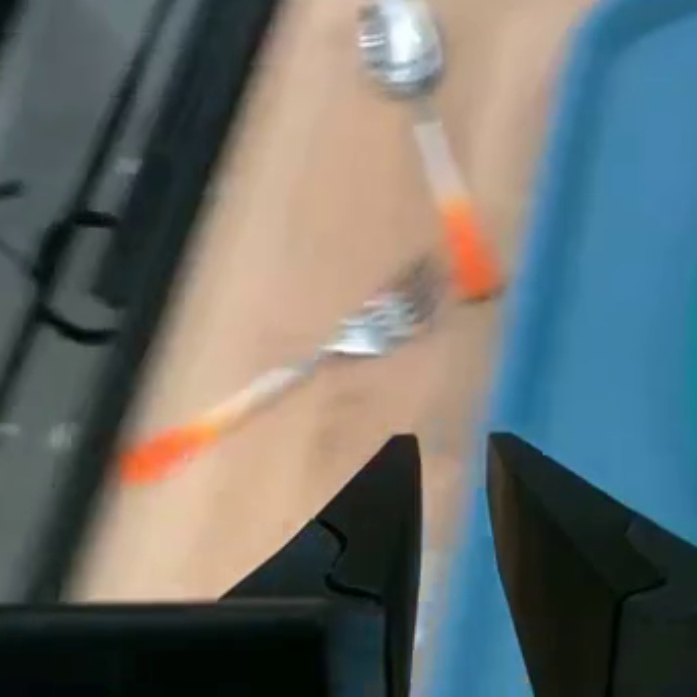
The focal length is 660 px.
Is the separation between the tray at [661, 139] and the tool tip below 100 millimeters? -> nope
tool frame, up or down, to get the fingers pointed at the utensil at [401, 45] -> up
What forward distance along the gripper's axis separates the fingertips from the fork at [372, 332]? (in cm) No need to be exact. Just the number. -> 22
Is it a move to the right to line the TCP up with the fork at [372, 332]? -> nope
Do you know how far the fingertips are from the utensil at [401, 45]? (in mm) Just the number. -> 324
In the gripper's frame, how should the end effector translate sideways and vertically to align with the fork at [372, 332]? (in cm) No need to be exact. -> 2 left, then 5 down
